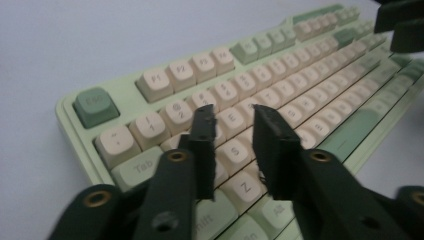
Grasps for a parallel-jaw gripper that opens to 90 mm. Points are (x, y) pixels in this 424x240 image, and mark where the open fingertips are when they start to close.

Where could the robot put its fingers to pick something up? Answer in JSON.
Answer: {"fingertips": [[54, 122], [124, 91]]}

